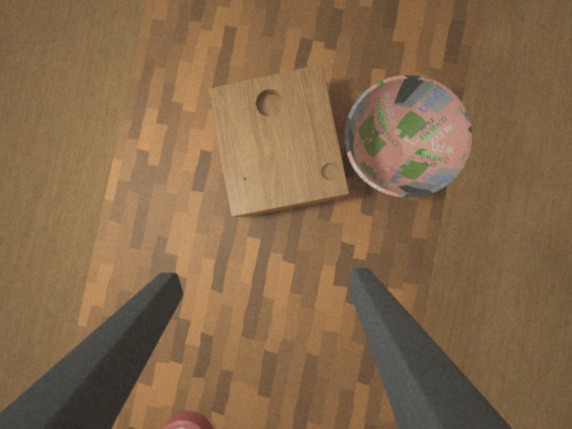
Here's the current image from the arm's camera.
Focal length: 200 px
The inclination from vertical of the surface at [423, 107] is 34 deg.
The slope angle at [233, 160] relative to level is 0 deg.
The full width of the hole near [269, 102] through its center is 1.6 inches.
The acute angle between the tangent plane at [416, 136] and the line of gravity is 42 deg.
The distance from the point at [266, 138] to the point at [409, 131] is 8.9 inches.
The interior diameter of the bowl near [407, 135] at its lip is 6.1 inches.
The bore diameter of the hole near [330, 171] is 1.0 inches.
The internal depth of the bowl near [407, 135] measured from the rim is 2.6 inches.
